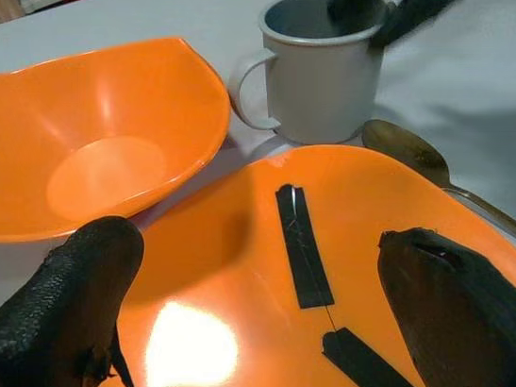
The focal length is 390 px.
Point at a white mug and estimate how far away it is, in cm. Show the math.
Pixel: (323, 67)
Opposite edges: (254, 52), (377, 75)
Size in pixels = sqrt((377 - 254)**2 + (75 - 52)**2) = 125 px
True size ~ 8.0 cm
Distance from the camera = focal length * true size / size in pixels = 390 * 8.0 / 125 = 25.0 cm
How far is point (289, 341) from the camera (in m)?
0.182
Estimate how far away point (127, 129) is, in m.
0.307
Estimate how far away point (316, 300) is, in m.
0.193
